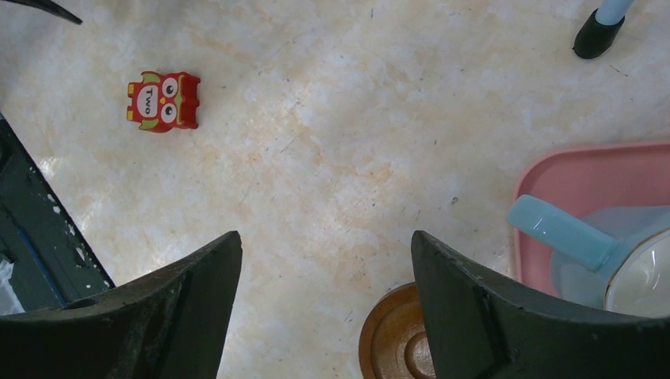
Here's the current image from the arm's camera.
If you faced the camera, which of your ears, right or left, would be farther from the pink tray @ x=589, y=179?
right
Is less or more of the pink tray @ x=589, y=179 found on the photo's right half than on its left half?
more
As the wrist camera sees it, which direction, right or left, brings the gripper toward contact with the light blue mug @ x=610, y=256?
right
